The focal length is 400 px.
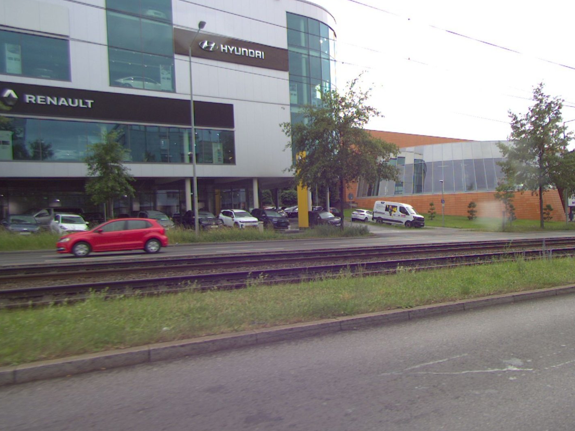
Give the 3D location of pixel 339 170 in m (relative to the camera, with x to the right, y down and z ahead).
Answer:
(3.48, -2.90, 26.70)

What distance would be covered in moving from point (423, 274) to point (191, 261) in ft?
20.6

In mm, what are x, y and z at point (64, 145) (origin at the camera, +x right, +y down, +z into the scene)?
(-15860, -4875, 30634)

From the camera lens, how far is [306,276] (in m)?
8.21

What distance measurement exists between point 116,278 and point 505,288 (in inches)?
294

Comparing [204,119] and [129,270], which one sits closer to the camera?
[129,270]

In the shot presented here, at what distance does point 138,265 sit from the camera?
10.6 meters

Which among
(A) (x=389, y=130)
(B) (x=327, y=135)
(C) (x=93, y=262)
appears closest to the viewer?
(C) (x=93, y=262)

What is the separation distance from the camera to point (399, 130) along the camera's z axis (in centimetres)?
7310

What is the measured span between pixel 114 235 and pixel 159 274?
331 inches

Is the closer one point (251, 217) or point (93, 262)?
point (93, 262)

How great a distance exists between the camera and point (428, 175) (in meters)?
77.0

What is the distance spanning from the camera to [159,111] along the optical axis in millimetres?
33175

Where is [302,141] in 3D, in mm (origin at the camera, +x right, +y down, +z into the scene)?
(1120, -5059, 28393)

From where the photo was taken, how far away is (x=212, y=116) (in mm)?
35179

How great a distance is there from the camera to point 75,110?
101 ft

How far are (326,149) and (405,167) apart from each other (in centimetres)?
4484

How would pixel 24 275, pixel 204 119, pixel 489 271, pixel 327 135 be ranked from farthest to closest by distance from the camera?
pixel 204 119, pixel 327 135, pixel 24 275, pixel 489 271

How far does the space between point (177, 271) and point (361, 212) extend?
118ft

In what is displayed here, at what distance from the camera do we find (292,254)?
40.9ft

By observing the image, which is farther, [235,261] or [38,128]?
[38,128]

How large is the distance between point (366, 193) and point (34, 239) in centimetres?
5073

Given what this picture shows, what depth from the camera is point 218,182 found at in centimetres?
5371
